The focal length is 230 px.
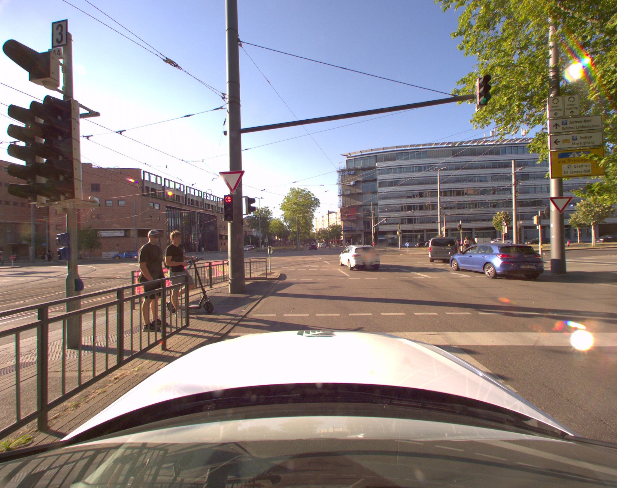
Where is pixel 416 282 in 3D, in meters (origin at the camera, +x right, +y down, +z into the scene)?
(4.03, 1.50, 8.96)

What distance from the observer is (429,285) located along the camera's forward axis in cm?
823

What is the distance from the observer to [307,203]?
227 ft

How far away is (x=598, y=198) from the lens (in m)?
10.2

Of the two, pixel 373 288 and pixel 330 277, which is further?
pixel 330 277

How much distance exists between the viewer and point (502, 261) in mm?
9121

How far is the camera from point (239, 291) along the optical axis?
7523 millimetres

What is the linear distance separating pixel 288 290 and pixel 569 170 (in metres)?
13.0

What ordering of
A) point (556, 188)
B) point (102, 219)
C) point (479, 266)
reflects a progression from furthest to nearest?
point (556, 188) > point (102, 219) > point (479, 266)

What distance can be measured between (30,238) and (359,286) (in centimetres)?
6737

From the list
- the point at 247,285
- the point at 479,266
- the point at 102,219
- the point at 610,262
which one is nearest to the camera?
the point at 247,285

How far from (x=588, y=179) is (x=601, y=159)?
3509 millimetres

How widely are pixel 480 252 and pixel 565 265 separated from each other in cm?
651

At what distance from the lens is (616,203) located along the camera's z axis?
10.2 m

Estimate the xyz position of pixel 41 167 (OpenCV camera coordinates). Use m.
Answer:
(-3.98, -1.09, 3.38)

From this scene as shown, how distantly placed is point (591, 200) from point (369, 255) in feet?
36.1

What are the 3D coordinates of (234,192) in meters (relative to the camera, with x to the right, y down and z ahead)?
(-2.54, -1.62, 7.52)

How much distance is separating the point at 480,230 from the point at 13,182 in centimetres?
10891

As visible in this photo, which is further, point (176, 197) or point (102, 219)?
point (176, 197)

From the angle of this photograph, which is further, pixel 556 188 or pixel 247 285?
pixel 556 188

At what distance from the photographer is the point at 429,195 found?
2289 inches

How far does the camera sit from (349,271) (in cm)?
1282

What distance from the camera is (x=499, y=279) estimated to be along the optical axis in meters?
9.29
